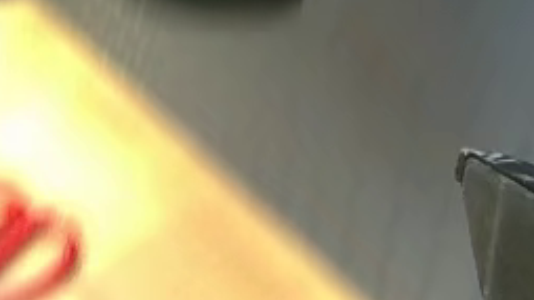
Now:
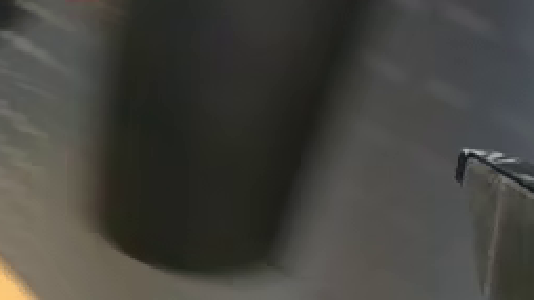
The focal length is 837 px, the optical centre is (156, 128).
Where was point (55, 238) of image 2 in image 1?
[157, 35]
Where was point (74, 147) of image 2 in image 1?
out of view
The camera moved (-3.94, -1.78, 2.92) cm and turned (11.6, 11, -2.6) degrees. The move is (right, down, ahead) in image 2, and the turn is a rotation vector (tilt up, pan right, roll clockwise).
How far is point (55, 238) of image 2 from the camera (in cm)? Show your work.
Same point in image 1: (157, 35)
Lens distortion: small
Corrected for the turn = (157, 35) rotated by (-11.6, -11, 2.6) degrees = (-6, 202)
Disparity in x = -6 - 55 = -61 px
Pixels from centre = -6 - 156 = -162 px
Depth = (focal length · move right - pixels from centre · move ahead) / disparity = (837 · (-3.94) - (-162) · 2.92) / (-61) = (-3297.78 - (-473.04)) / (-61) = -2824.74 / (-61) = 46.3 cm
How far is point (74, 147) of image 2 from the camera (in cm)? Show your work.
Same point in image 1: out of view, so can't triangulate
Depth by eye ≈ 43.4 cm
